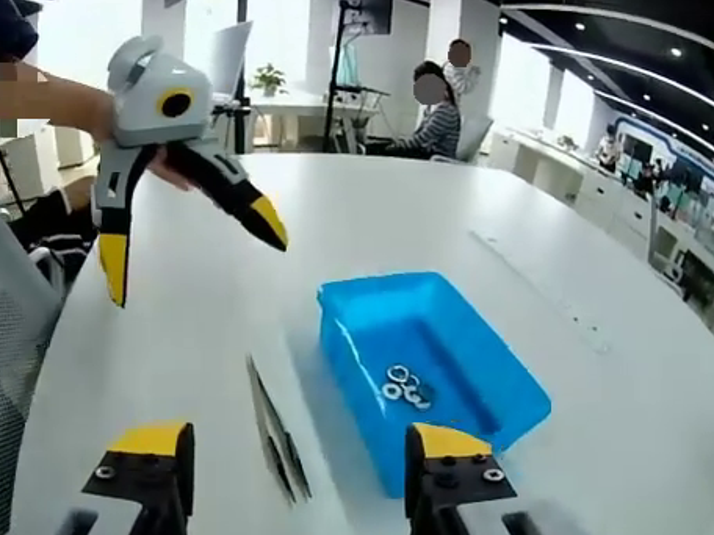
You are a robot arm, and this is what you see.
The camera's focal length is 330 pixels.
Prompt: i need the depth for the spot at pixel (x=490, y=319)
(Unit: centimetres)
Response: 34.3 cm.

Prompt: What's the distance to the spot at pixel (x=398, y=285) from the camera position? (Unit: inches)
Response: That's 11.4 in.

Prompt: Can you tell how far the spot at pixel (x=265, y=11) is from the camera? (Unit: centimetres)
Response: About 312.4 cm.

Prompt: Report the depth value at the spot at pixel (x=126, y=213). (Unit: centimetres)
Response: 18.5 cm from the camera.

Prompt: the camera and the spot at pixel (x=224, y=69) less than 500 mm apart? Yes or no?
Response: no

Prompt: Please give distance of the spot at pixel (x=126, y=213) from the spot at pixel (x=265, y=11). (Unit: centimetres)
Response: They're about 442.5 cm apart.

